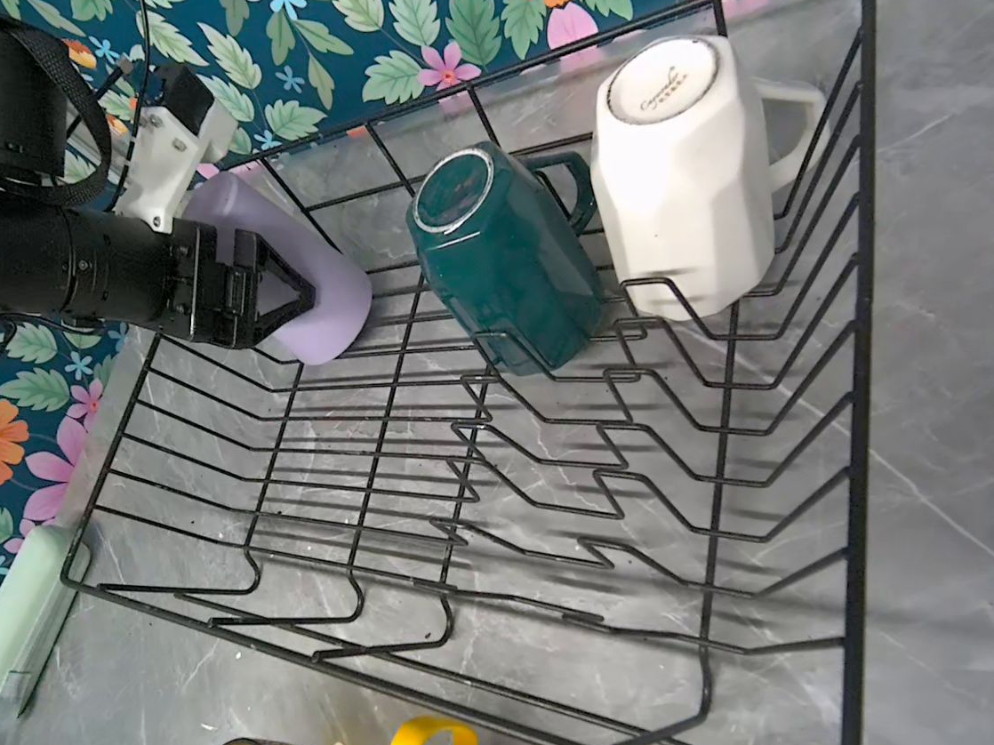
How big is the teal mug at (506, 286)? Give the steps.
Real size ≈ 11.8 cm
Edge pixels: (497, 146), (512, 372)
Apparent size = √((512 - 497)² + (372 - 146)²) = 226 px
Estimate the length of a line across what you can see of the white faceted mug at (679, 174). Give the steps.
Real size ≈ 9.1 cm
Edge pixels: (591, 145), (772, 205)
Apparent size = √((772 - 591)² + (205 - 145)²) = 191 px
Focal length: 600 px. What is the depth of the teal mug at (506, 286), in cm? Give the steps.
Distance = focal length · real size / apparent size = 600 · 11.8 / 226 = 31.3 cm
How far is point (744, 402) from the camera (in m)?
0.330
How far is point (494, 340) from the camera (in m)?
0.342
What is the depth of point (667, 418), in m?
0.348
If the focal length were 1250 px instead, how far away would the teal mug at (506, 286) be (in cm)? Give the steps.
Distance = focal length · real size / apparent size = 1250 · 11.8 / 226 = 65.3 cm
